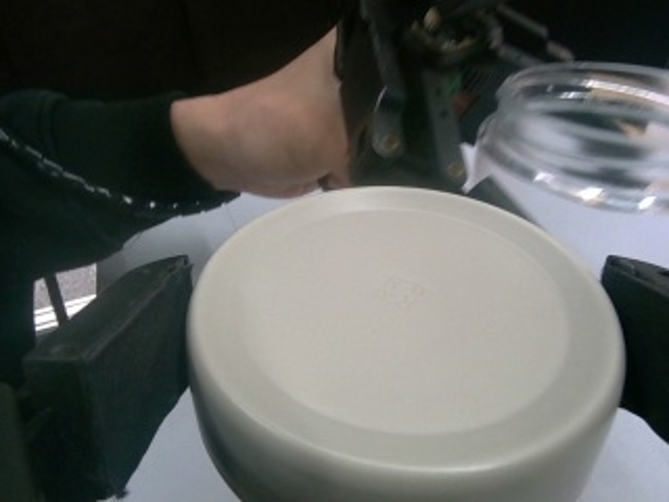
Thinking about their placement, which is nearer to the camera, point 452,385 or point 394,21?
point 452,385

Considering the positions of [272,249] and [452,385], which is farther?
[272,249]

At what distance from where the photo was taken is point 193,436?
23.6 cm

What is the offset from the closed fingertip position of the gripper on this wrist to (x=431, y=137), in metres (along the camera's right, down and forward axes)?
(0.019, -0.044, 0.038)

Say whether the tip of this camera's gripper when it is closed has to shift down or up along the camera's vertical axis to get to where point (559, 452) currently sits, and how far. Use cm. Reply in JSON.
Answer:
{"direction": "down", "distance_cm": 2.1}

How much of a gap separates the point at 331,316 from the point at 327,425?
0.065 feet

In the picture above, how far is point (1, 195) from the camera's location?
0.230 metres

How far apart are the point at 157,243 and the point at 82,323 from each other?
31.6cm

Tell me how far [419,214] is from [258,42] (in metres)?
1.110

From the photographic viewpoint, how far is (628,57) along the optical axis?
1.308 metres

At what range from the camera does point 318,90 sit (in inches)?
7.43

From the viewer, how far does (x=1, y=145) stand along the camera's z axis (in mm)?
224

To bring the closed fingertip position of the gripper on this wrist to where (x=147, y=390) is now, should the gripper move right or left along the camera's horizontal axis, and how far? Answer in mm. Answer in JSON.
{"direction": "left", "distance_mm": 43}

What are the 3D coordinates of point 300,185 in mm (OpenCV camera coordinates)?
(-18, -35, 240)

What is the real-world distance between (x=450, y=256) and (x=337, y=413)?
0.129ft

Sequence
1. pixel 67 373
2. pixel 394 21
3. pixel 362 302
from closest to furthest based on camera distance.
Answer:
pixel 67 373 → pixel 362 302 → pixel 394 21

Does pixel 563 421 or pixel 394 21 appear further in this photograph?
pixel 394 21

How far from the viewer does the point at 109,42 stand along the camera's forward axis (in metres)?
0.961

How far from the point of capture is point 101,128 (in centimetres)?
23.3

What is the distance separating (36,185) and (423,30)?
20.0cm

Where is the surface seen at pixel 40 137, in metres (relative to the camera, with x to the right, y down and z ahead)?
(-0.145, -0.057, 0.230)

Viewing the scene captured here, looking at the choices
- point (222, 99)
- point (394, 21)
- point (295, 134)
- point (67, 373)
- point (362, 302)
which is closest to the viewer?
point (67, 373)

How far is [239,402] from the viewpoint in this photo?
0.064 metres

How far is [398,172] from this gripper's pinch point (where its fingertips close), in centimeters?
4.7

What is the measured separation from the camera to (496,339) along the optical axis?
0.073m

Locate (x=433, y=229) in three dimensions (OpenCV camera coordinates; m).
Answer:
(0.021, -0.005, 0.094)
